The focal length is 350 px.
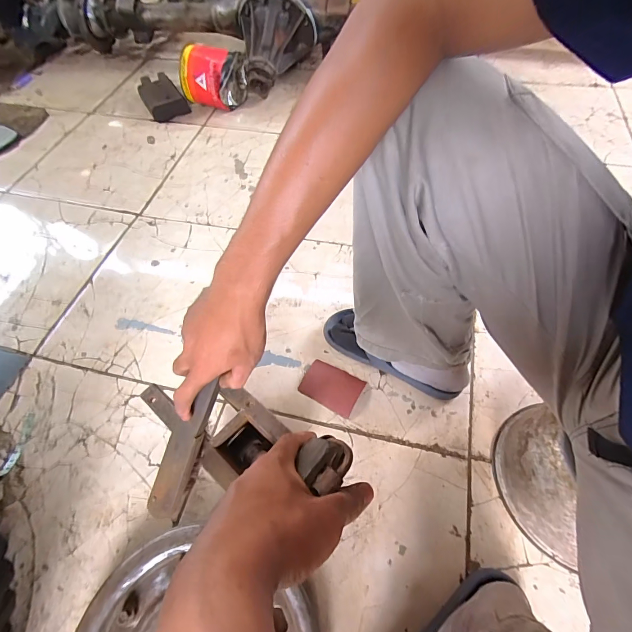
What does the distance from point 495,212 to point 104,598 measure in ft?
2.01

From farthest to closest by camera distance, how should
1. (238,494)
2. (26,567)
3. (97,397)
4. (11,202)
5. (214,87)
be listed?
(214,87)
(11,202)
(97,397)
(26,567)
(238,494)

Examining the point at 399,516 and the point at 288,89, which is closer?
the point at 399,516

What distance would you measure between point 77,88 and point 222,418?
1271 millimetres

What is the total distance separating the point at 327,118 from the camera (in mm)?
239

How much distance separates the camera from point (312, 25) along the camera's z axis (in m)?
1.09

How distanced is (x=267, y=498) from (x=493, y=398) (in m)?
0.52

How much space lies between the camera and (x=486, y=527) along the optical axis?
497 mm

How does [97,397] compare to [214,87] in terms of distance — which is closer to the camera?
[97,397]

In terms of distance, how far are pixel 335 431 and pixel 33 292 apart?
69.2 centimetres

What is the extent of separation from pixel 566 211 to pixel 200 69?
3.587 ft

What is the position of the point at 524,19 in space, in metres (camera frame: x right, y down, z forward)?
(0.115, -0.164, 0.195)

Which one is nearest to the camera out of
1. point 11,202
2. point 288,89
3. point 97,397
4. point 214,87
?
point 97,397

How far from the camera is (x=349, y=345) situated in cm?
63.0

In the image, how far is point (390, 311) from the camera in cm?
45.3

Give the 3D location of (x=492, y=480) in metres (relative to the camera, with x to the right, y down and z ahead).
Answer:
(0.264, 0.245, 0.529)

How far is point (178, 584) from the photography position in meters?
0.15

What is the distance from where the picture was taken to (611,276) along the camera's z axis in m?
0.30

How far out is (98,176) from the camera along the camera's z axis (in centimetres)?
94.6

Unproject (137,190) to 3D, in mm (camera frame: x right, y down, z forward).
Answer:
(-470, -332, 933)

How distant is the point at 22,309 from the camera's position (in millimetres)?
723

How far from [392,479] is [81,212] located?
0.94 m

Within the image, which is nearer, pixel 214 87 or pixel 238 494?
pixel 238 494
